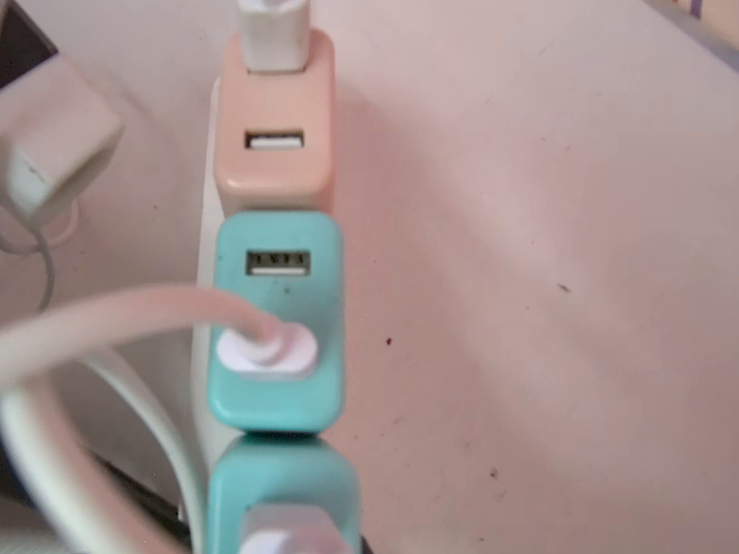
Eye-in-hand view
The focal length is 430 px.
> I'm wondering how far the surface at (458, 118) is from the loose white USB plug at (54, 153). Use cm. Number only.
15.5
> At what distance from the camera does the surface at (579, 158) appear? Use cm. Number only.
20.1
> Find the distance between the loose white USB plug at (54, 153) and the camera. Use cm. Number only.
9.0
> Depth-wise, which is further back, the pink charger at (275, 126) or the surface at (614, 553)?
surface at (614, 553)
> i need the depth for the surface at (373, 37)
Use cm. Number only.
20.3
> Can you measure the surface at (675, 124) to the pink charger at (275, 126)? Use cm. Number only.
18.8
